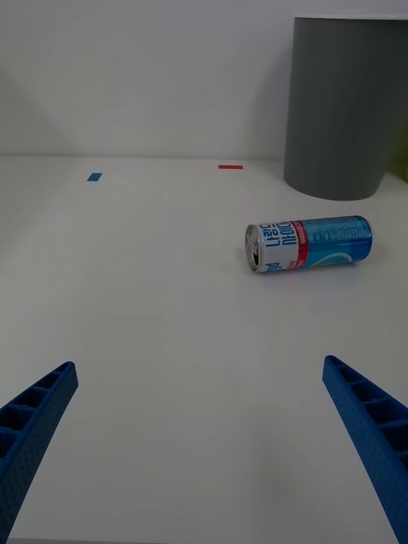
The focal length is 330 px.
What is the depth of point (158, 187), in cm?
54.9
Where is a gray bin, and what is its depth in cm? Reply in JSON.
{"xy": [348, 107], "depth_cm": 43.0}
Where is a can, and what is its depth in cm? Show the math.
Position in the image: (308, 243)
Edge pixels: (245, 249), (372, 239)
Apparent span = √((372 − 245)² + (249 − 239)²) = 127 px
Physical span ≈ 13.8 cm
Depth = focal length × physical span / apparent span = 330 × 13.8 / 127 = 35.9 cm
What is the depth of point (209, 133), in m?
0.623
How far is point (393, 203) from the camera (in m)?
0.512
